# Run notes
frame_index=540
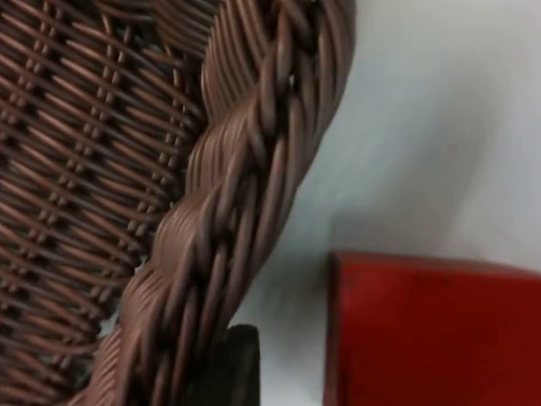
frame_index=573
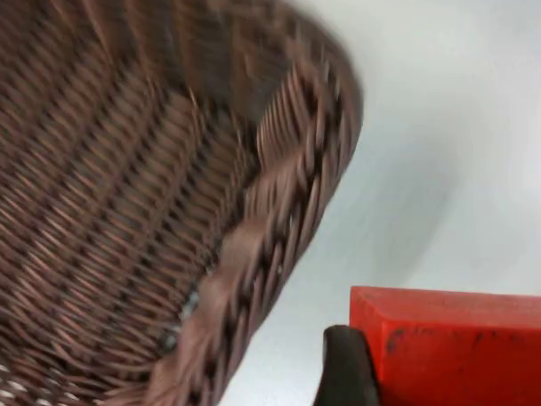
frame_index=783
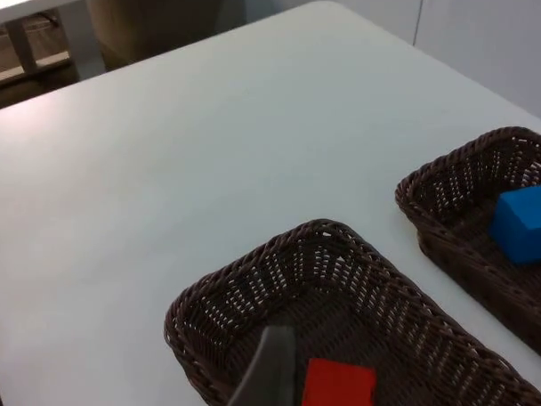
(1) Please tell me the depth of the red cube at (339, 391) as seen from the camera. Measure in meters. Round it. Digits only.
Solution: 0.39
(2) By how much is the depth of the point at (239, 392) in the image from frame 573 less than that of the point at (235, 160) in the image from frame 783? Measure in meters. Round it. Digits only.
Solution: 0.44
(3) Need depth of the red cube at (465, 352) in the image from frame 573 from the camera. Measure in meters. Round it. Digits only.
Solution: 0.09
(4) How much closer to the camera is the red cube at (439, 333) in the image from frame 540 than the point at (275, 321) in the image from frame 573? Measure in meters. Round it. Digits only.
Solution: 0.11
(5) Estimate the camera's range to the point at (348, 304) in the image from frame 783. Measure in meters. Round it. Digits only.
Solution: 0.50
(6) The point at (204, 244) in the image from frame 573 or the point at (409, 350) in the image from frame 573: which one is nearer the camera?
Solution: point at (409, 350) in the image from frame 573
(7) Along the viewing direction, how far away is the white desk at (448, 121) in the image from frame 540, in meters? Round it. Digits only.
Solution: 0.17
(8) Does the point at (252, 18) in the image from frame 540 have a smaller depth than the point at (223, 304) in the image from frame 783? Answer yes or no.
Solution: yes
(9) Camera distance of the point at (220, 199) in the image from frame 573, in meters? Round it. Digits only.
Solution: 0.23
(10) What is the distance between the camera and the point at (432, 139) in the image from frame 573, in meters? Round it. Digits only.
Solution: 0.23
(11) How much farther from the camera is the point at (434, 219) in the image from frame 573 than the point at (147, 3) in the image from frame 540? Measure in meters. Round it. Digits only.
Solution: 0.08
